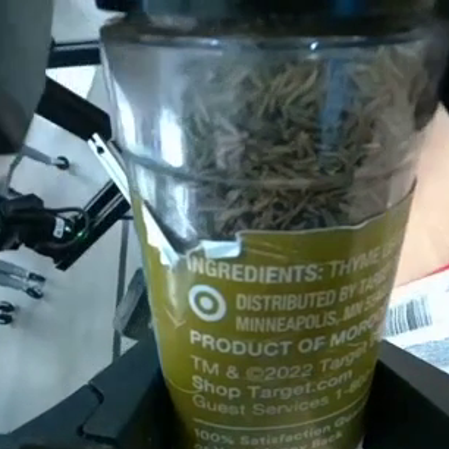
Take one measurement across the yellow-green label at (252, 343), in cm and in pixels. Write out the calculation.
Real size ≈ 3.4 cm
Endpoints: (161, 351), (380, 332)
Apparent size = √((380 − 161)² + (351 − 332)²) = 220 px
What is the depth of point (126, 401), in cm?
6.9
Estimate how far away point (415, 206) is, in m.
0.325
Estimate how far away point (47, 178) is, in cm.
379.9
